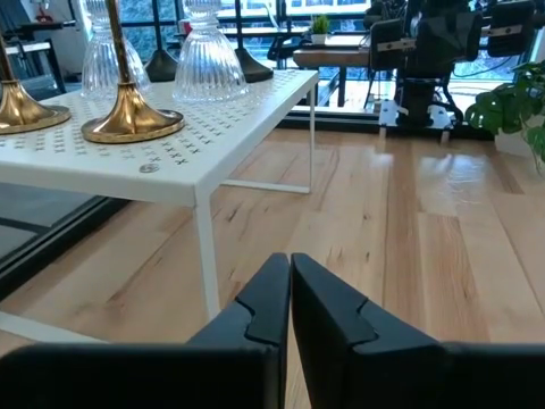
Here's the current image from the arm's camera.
how far away is the spot at pixel (217,43) from the camera in this shot
Roughly is fine.
roughly 12 inches
Depth reading at the spot at pixel (1,128)? Roughly is fine.
roughly 10 inches
Is the distance from the camera to the spot at pixel (237,145) greater than the distance to the spot at pixel (495,247)?
no
the spot at pixel (486,50) or the spot at pixel (251,292) nearer to camera
the spot at pixel (251,292)
distance from camera to the spot at pixel (338,302)? Roughly is fine.
roughly 3 inches
Distance, the spot at pixel (1,128) to the spot at pixel (486,50)? Roughly is fine.
roughly 22 inches
need distance the spot at pixel (217,43) to the spot at pixel (251,292)
Roughly is fine.
roughly 11 inches
